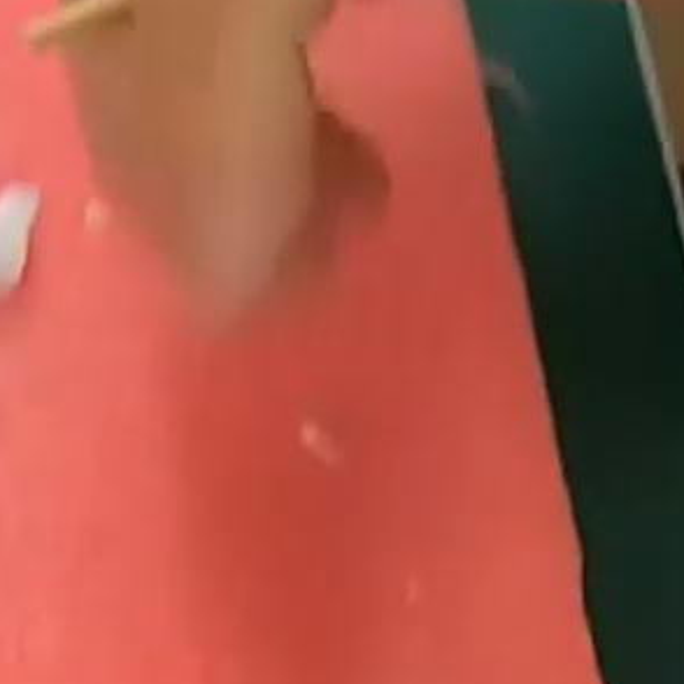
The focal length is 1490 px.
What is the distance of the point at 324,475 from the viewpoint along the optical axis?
0.726 feet

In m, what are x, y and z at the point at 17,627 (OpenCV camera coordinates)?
(-0.046, 0.041, 0.211)

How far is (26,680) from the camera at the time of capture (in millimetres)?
209

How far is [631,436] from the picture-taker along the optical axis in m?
0.275

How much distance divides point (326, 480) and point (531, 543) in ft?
0.106

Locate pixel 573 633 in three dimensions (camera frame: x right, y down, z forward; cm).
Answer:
(3.4, 4.3, 21.9)

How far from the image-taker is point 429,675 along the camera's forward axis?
211 mm

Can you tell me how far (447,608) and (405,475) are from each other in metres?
0.021

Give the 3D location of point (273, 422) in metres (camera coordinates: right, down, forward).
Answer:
(-0.010, 0.012, 0.223)

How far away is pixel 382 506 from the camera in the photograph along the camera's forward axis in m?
0.221

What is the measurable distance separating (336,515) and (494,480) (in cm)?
2.5

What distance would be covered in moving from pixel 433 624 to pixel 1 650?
62 mm

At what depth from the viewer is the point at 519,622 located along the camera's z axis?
0.217 meters

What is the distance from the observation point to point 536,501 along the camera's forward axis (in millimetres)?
224

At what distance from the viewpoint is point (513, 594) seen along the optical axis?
0.218 m

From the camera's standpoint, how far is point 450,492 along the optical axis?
223 mm
